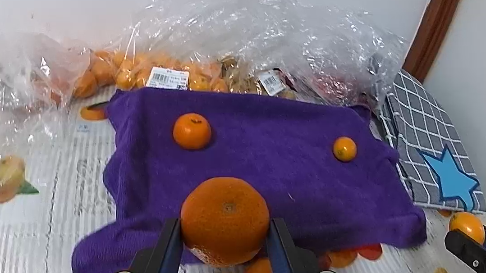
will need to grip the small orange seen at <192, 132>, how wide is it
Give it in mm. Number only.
43
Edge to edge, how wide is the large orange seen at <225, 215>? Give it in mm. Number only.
37
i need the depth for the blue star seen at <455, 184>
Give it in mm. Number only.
354
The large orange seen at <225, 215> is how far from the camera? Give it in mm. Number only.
110
